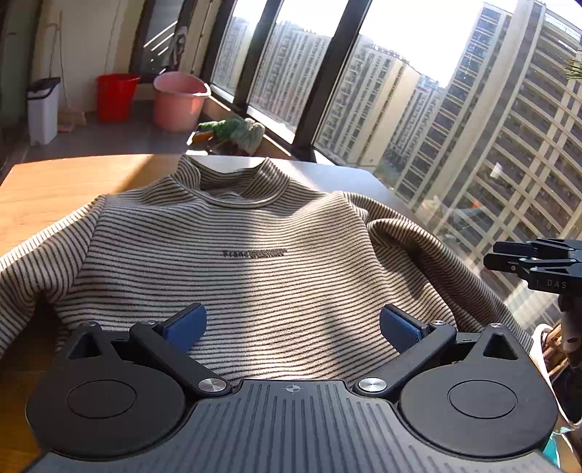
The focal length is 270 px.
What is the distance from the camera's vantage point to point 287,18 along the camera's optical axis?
4.078 ft

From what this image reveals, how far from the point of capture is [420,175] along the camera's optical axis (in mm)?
991

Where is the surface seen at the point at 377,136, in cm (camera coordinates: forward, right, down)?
(109.0, 38.0, -45.2)

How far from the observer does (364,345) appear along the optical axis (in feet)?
0.507

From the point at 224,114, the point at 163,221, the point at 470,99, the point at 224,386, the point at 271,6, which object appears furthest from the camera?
the point at 224,114

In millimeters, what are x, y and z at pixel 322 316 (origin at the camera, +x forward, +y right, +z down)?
(174, 21, 52)

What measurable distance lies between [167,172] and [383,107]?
1047 mm

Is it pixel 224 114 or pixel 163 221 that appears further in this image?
pixel 224 114

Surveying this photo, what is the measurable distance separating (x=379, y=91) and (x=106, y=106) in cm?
173.7

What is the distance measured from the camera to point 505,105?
64.9 centimetres

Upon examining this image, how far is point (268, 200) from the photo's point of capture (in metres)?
0.239

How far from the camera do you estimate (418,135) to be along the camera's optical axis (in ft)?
3.124

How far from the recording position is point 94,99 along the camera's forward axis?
1.452 m

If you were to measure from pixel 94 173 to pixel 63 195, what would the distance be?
51mm

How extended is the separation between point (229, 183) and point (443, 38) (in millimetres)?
1108

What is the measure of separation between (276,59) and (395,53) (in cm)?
80.0

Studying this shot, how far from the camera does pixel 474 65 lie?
0.679 metres

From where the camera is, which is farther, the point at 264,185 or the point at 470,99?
the point at 470,99

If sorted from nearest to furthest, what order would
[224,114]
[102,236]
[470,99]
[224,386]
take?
[224,386]
[102,236]
[470,99]
[224,114]

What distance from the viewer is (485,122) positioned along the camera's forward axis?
731mm

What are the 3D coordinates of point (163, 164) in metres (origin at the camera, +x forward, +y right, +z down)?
(0.288, -0.152, -0.088)

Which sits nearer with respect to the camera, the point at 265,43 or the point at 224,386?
the point at 224,386

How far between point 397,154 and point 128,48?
207.5 centimetres
